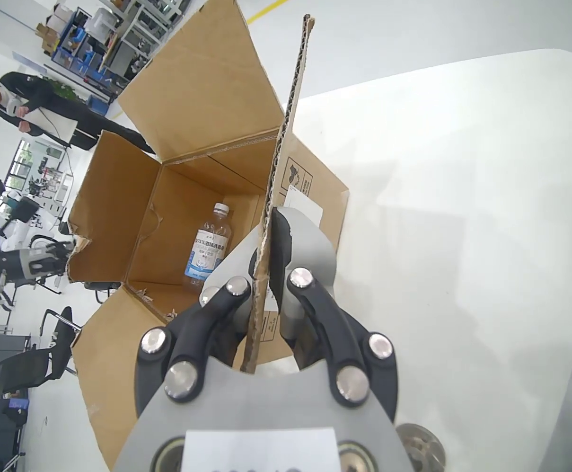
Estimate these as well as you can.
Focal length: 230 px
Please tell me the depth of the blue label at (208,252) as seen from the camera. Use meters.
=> 0.413
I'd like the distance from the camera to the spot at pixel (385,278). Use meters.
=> 0.289
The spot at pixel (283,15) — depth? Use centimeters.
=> 166.9
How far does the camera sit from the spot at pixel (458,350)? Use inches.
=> 9.1
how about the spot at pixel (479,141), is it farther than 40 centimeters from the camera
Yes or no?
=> no
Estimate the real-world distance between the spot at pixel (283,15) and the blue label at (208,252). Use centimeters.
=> 219.9
